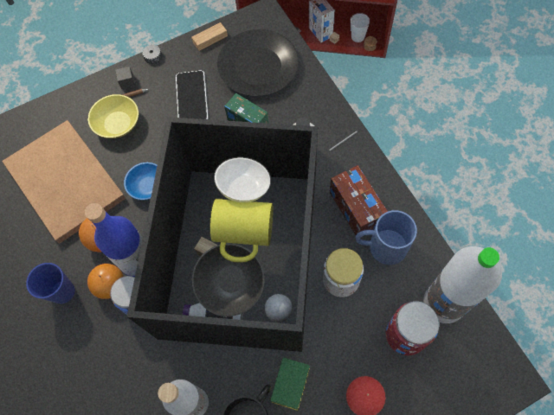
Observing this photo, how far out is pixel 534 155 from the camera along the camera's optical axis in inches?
86.27

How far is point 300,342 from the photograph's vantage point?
41.10 inches

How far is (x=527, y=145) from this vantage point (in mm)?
2209

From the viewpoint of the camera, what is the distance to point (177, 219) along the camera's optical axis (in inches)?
47.68

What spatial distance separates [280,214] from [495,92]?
4.812 ft

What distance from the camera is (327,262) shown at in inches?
43.70

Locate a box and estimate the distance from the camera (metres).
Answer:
(357, 200), 1.189 metres

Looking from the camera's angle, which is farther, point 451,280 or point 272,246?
point 272,246

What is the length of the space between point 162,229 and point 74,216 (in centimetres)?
27.6

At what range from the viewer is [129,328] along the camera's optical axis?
117.9cm

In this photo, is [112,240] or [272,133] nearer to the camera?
[112,240]

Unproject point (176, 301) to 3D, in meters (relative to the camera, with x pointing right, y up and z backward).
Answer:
(-0.213, -0.199, -1.193)

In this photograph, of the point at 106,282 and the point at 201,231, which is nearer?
the point at 106,282

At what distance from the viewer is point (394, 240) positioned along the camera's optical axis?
4.016 ft

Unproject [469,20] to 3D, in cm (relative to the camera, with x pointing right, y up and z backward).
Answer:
(85.1, 82.8, -246.4)

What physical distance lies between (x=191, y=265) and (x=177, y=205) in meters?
0.136

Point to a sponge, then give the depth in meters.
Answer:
[290,384], 1.084 meters

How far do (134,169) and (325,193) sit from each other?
44.2 centimetres

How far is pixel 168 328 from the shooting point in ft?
3.373

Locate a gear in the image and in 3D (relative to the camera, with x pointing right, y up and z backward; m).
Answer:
(151, 54), at (-0.317, 0.389, -1.430)
